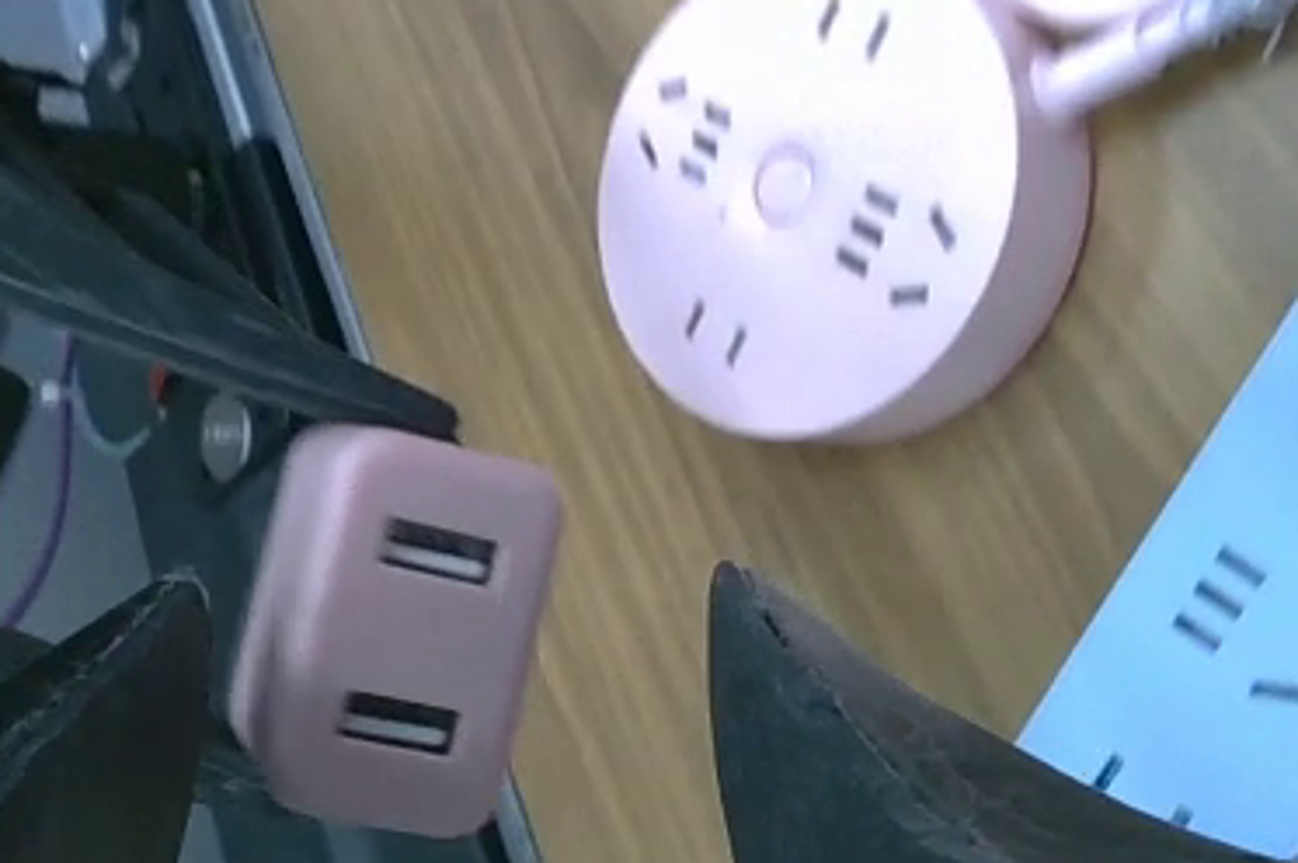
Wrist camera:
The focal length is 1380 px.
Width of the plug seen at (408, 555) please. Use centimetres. That'd be about 3.2 centimetres.
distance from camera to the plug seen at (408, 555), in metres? 0.149 metres or so.
